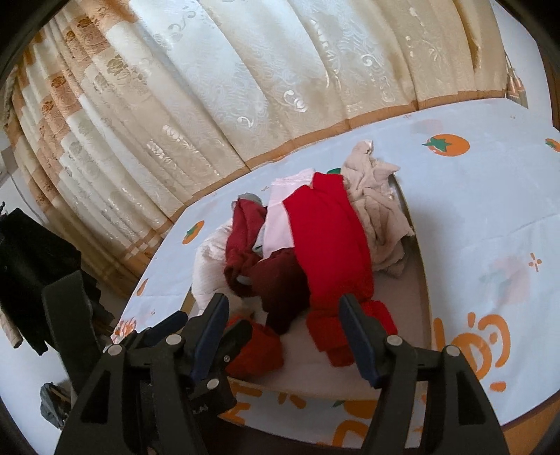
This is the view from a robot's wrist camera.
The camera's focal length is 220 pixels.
In this photo, of point <282, 306> and point <415, 181>, the more distant one is point <415, 181>.
The estimated depth of point <229, 192> from the camera is 59 centimetres.
The photo places point <304, 275> at a depth of 20 centimetres.
From where the picture was taken, point <177, 392> is about 5 centimetres away.
The range from the camera to point <202, 202> is 69 centimetres.
From where the picture was taken, point <109, 138> is about 53 centimetres away.
